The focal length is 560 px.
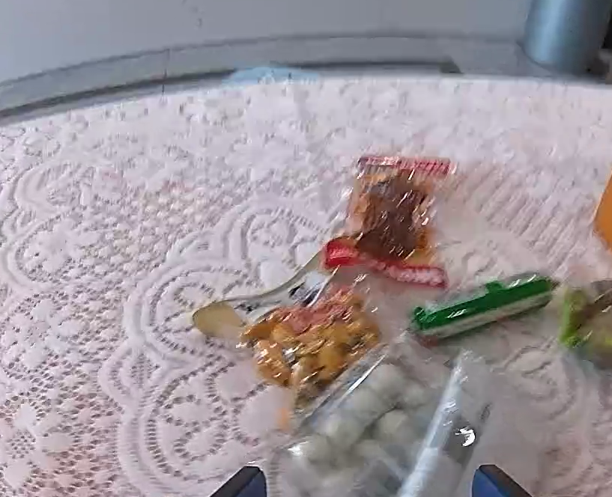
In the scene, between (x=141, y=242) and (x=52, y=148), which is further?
(x=52, y=148)

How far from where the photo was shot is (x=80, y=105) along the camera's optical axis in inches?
54.45

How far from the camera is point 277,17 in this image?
1562 mm

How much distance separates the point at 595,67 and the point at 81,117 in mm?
1630

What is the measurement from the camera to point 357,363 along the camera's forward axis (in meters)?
0.238

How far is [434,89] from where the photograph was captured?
489mm

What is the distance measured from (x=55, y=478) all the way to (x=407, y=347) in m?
0.175

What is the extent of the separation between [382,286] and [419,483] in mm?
120

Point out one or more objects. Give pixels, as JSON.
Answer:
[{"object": "clear snack bag", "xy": [404, 474]}]

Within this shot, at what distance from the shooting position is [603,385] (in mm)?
258

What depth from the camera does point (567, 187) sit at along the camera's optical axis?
0.384m

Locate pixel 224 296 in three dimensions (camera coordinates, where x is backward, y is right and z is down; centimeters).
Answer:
(-30.7, -4.5, 2.6)

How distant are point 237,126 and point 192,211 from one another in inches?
4.22

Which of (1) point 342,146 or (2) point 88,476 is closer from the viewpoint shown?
(2) point 88,476

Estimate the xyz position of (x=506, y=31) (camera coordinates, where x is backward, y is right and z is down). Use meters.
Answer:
(-1.656, 0.624, -0.735)

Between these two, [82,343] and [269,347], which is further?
[82,343]

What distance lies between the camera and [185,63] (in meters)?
1.516

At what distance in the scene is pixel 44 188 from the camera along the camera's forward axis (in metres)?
0.388
